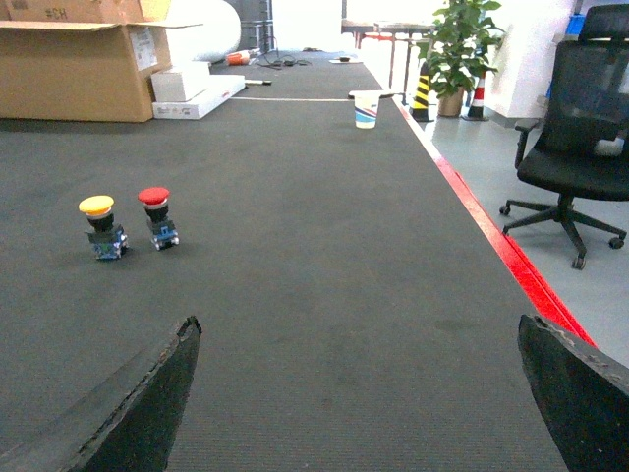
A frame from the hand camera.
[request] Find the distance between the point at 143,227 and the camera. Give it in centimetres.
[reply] 59 cm
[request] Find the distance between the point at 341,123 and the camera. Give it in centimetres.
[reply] 112 cm
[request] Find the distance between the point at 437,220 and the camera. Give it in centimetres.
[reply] 63 cm
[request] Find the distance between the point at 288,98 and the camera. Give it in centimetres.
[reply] 142 cm
